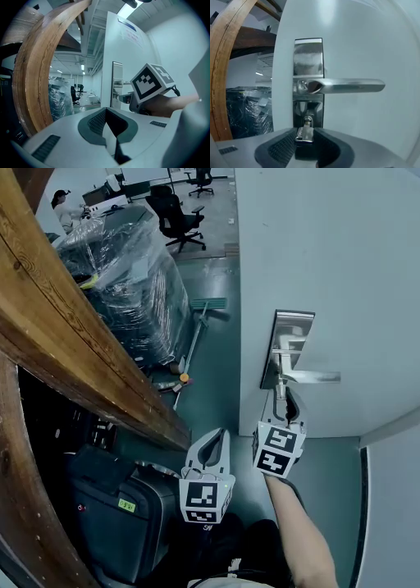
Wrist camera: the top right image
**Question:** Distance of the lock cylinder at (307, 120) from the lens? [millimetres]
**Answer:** 133 millimetres

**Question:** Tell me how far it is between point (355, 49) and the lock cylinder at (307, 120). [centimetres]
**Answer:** 20.1 centimetres

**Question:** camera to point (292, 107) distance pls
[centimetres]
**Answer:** 14.2 centimetres

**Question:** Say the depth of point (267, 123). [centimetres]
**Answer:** 60.1 centimetres

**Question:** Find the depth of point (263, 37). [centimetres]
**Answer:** 61.3 centimetres

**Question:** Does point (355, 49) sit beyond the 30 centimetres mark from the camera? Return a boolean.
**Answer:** false

